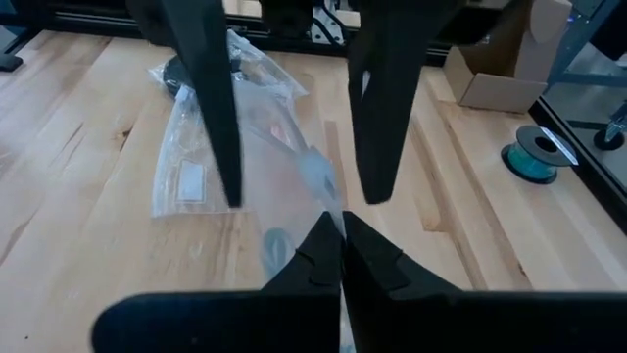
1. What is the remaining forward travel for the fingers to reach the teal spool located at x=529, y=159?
25.5 centimetres along the approach axis.
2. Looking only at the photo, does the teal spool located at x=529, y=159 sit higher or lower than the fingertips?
In the photo, the teal spool located at x=529, y=159 appears higher than the fingertips.
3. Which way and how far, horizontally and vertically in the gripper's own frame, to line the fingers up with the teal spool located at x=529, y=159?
The gripper should go 24.1 centimetres to the right and 5.6 centimetres down.
